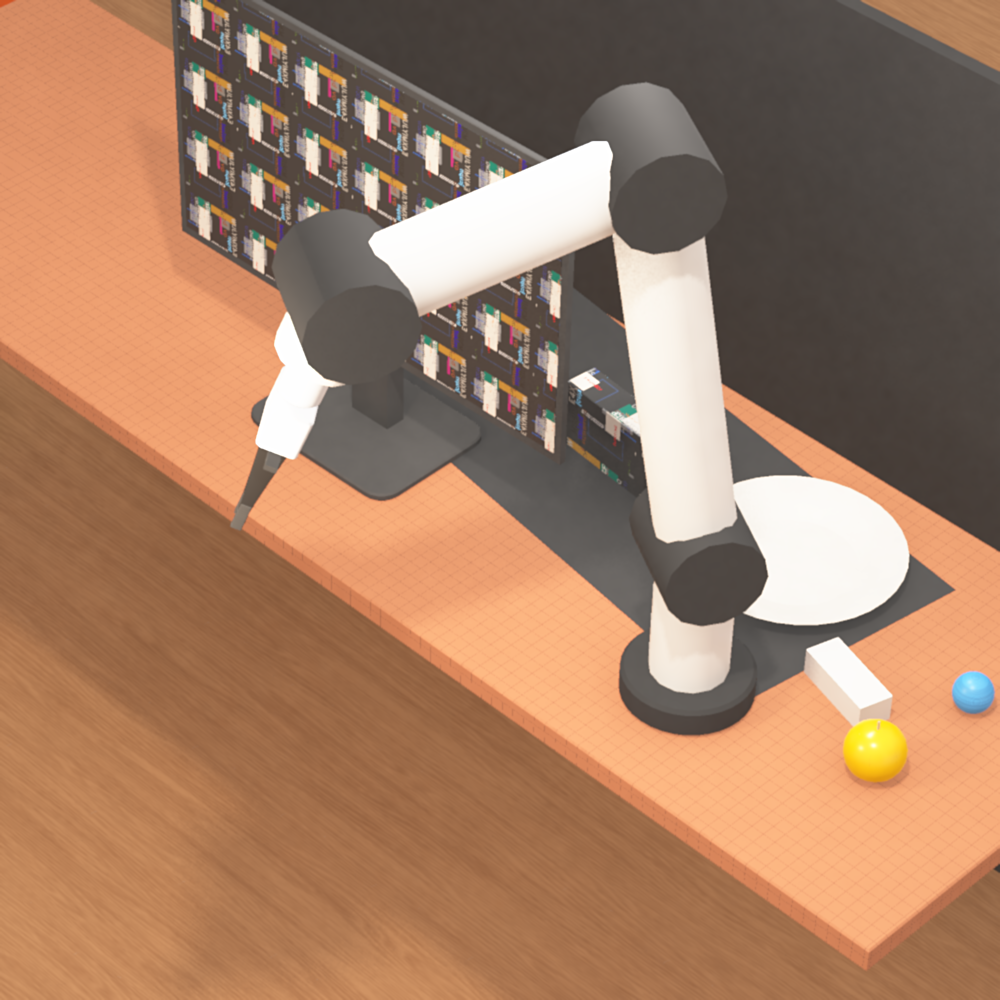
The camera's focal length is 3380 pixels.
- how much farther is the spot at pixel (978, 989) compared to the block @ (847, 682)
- about 2.4 feet
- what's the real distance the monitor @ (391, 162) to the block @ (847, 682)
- about 2.3 feet
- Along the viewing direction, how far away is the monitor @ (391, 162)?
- about 11.4 feet
